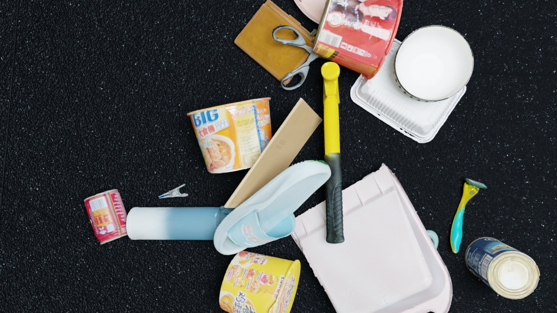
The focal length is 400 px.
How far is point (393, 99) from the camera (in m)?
0.674
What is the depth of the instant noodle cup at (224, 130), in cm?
71.3
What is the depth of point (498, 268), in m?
0.620
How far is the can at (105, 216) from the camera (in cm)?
78.6
